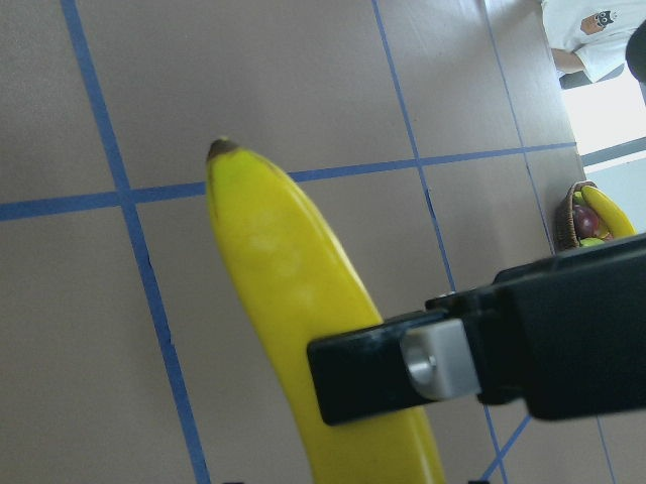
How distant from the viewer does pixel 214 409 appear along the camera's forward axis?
0.335 m

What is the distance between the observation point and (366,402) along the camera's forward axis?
0.392ft

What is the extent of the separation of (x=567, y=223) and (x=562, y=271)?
0.930 metres

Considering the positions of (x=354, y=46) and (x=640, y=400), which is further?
(x=354, y=46)

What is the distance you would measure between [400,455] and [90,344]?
227mm

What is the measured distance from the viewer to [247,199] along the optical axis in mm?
139

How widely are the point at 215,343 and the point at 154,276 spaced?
67mm

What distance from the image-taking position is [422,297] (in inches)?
21.62

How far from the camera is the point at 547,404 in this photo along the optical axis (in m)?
0.097

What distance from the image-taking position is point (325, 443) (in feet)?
0.420

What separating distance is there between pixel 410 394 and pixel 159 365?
240mm

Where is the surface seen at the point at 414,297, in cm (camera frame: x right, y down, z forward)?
(10.5, 6.2, 53.8)

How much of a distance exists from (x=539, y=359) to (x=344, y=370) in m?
0.047

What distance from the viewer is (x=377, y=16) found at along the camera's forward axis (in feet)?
1.955

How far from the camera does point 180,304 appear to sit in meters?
0.331

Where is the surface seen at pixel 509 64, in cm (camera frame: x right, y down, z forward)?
(36.5, -35.4, 91.8)

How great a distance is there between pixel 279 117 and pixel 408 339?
35.8cm

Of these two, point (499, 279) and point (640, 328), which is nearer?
point (640, 328)

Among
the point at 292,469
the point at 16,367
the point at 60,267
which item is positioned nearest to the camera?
the point at 16,367

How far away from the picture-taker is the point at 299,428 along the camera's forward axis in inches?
5.15

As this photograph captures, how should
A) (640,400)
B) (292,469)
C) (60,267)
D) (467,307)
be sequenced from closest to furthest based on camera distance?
(640,400) → (467,307) → (60,267) → (292,469)

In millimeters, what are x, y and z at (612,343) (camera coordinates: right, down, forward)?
(56, 19, 91)
